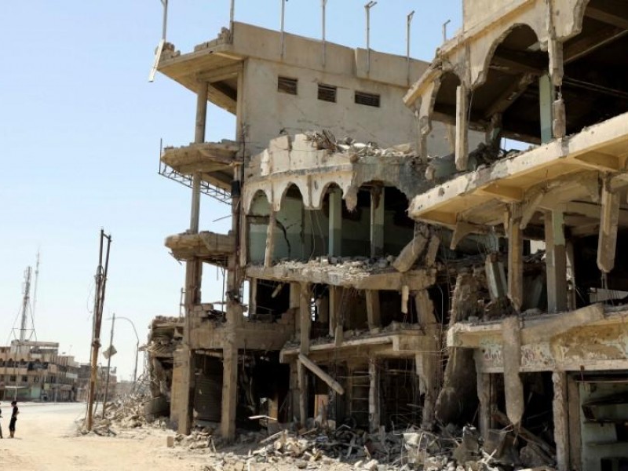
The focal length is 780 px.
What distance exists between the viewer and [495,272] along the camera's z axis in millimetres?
18089

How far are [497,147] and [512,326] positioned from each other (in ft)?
19.6

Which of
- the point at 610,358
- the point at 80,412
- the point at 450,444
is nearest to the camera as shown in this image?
the point at 610,358

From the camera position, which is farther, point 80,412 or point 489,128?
point 80,412

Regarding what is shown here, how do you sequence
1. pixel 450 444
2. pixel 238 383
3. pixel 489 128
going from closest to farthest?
pixel 450 444, pixel 489 128, pixel 238 383

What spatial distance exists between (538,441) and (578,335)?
2.58 m

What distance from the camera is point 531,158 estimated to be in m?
14.3

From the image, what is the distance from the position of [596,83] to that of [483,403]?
7695 millimetres

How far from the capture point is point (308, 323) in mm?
25813

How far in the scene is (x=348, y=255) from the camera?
27962 millimetres

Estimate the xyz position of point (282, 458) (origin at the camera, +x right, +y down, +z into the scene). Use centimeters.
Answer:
(-86, 617, 2168)

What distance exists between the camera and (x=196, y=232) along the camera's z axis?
30.4 meters

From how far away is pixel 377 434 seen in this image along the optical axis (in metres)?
20.9

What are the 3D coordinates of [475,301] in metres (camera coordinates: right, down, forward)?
(3.81, 1.55, 18.61)

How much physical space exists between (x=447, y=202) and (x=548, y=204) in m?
2.09

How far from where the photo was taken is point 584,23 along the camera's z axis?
15.8 m

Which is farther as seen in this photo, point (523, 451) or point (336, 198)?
point (336, 198)

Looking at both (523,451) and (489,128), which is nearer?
(523,451)

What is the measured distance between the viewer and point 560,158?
1342cm

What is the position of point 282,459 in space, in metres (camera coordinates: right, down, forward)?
(-0.85, 6.16, 21.57)

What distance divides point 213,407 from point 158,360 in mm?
6637

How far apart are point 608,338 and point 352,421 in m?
10.9

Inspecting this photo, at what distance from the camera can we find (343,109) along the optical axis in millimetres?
32557
